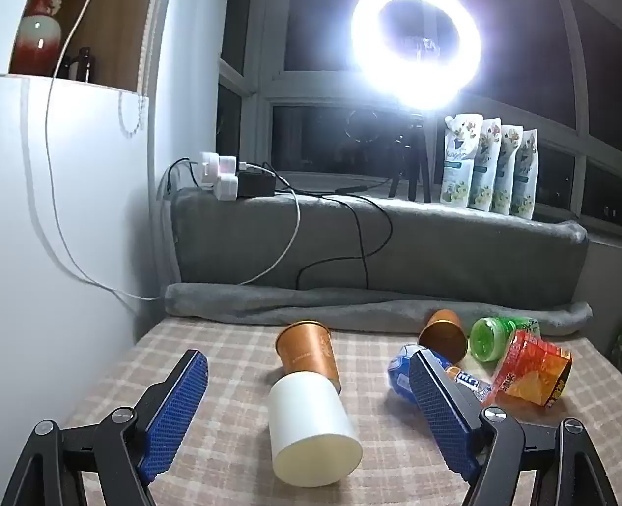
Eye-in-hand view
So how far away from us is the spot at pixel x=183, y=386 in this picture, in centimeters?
It's roughly 8.6 centimeters from the lens.

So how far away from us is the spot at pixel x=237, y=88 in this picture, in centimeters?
It's roughly 96.1 centimeters from the lens.

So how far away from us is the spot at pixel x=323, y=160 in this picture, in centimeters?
It's roughly 124.7 centimeters from the lens.

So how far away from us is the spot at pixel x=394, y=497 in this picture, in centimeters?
It's roughly 19.3 centimeters from the lens.

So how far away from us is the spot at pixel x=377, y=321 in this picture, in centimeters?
It's roughly 46.6 centimeters from the lens.

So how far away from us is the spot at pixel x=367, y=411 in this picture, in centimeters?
It's roughly 30.7 centimeters from the lens.

